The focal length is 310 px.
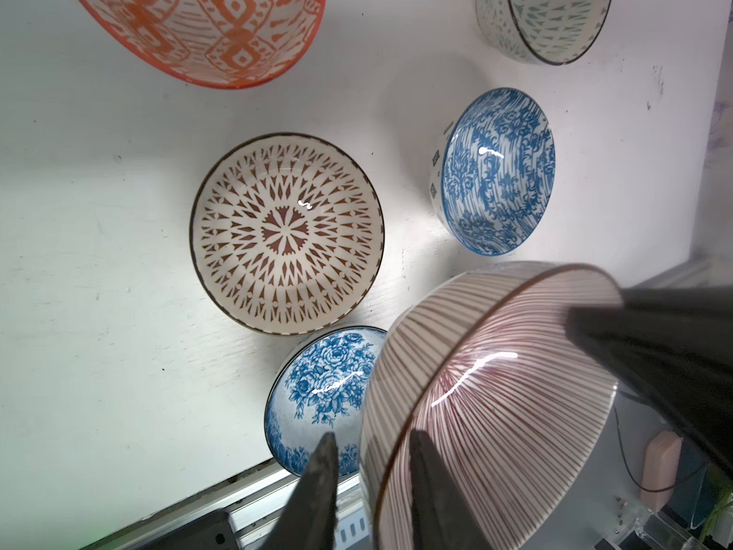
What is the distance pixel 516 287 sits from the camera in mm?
81

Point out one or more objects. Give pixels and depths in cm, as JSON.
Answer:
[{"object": "dark-lattice bowl", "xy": [287, 234], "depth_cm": 22.5}]

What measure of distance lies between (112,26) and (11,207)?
11.8cm

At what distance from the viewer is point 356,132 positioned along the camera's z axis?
24.0 centimetres

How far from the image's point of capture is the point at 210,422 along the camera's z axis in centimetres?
25.0

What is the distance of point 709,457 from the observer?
0.097m

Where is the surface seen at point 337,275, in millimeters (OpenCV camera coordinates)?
(-21, 0, 226)

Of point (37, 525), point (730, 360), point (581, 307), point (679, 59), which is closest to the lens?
point (730, 360)

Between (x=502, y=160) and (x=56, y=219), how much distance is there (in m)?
0.327

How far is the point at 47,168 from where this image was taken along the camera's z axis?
0.180 m

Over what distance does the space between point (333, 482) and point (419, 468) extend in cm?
2.2

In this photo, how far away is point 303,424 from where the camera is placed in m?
0.257

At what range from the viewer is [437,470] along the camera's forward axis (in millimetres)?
75

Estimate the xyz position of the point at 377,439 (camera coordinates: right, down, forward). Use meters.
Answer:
(0.003, 0.039, 0.078)

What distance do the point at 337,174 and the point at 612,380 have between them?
0.575 feet

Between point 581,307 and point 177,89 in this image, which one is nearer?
point 581,307

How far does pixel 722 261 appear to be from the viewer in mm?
538

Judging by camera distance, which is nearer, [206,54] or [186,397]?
[206,54]
